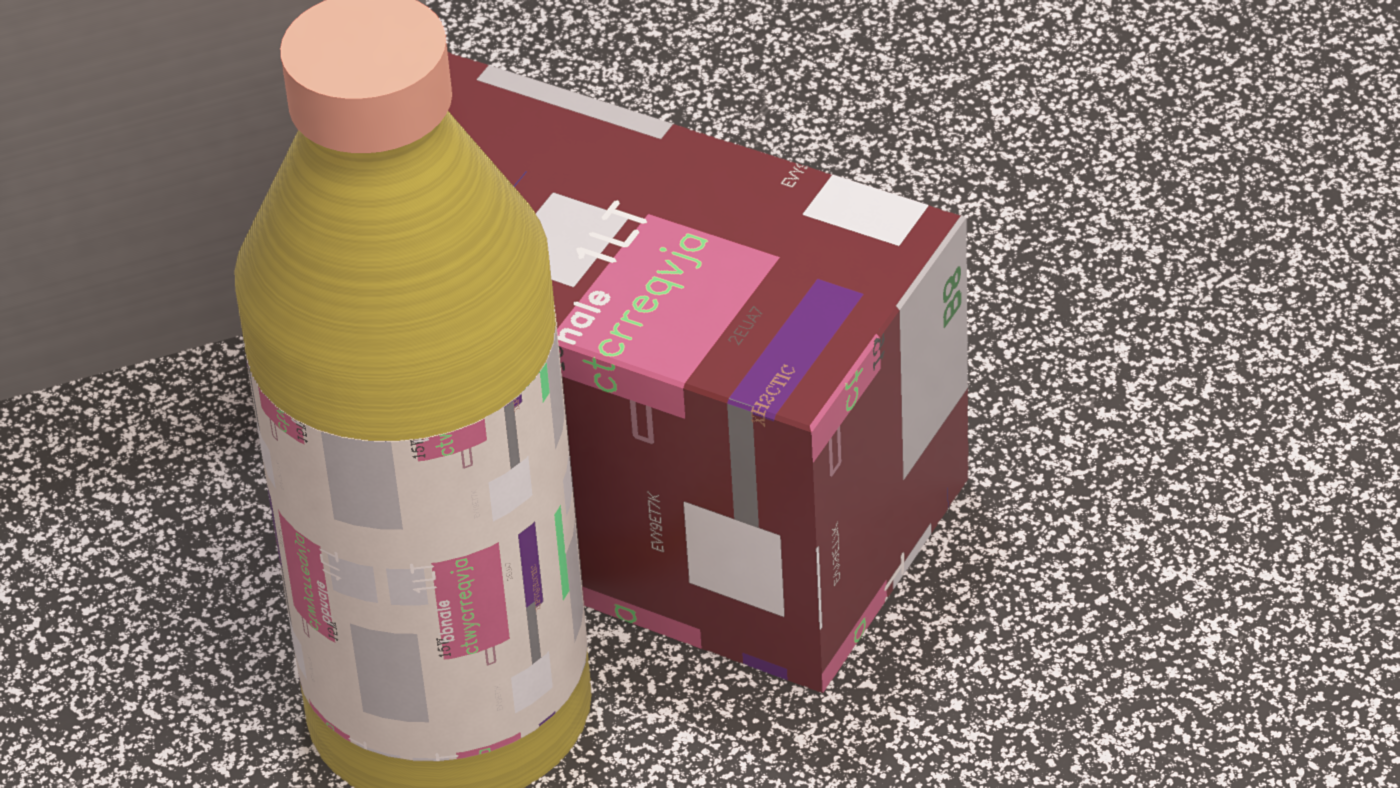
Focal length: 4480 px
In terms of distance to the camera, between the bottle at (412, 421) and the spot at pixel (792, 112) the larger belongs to the spot at pixel (792, 112).
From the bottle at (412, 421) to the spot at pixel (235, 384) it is 17.7 cm.
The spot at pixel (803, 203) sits 92.4 cm from the camera.
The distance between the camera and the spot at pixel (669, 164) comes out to 93.5 cm.
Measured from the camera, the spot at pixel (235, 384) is 100.7 cm away.
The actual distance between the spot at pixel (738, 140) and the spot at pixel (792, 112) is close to 1.6 cm.
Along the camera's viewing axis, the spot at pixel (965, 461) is 96.8 cm out.
